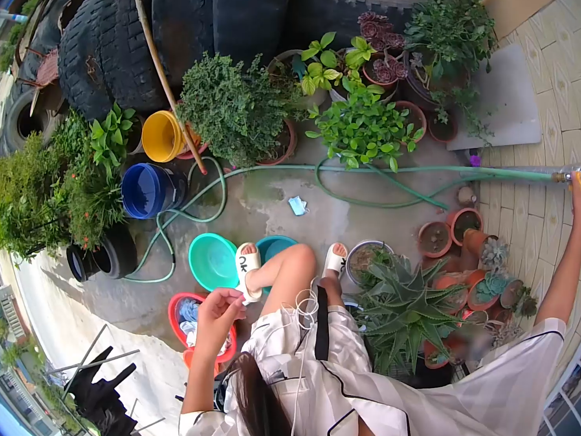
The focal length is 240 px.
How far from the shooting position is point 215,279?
1.52 m

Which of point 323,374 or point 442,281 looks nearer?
point 323,374

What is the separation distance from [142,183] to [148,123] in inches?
49.62

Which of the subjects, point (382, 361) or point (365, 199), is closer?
point (382, 361)

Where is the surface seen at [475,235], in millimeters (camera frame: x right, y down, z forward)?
(684, 68, 703)

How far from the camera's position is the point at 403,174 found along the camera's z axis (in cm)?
110.1

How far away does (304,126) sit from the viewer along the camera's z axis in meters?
1.18

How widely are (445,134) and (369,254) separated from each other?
27.45 inches

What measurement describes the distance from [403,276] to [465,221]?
57.0cm

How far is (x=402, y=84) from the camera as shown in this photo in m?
1.01

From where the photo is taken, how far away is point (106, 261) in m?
1.55

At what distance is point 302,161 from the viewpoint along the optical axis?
4.167ft

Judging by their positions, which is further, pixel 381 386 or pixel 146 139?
pixel 146 139

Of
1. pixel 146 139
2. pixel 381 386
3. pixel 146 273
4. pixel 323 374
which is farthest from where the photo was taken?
pixel 146 273

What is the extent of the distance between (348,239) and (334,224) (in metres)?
0.11

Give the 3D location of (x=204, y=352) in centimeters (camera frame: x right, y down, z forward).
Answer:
(-13.0, 20.0, 30.6)

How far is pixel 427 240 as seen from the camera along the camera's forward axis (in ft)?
3.42

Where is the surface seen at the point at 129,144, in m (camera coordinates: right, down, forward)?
(-0.958, -0.429, 1.150)

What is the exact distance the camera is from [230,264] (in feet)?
4.73

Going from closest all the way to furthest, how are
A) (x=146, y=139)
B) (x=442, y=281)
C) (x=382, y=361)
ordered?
1. (x=442, y=281)
2. (x=382, y=361)
3. (x=146, y=139)

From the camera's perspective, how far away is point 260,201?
1377mm

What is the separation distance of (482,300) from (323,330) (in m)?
0.61

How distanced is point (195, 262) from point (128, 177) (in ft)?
2.28
